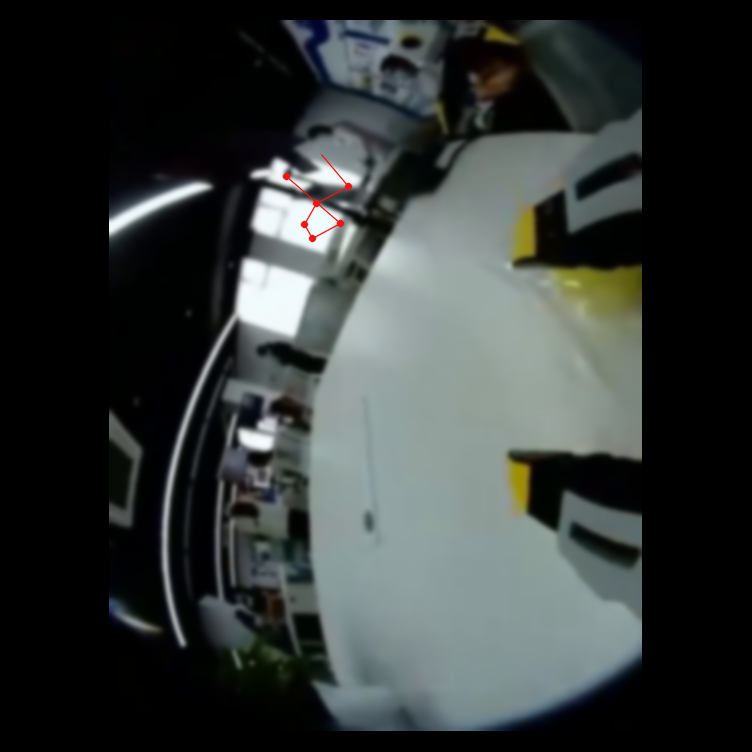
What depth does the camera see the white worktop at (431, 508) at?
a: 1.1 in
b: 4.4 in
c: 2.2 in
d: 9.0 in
d
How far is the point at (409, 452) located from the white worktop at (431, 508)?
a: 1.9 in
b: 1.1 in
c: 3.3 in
c
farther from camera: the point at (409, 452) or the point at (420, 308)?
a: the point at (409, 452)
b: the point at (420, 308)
b
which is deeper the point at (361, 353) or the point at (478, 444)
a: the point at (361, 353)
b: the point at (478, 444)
a
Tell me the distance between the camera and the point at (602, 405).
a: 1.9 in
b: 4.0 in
b
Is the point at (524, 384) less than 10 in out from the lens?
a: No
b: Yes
b
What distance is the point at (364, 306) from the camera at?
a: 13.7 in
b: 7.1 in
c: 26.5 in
c
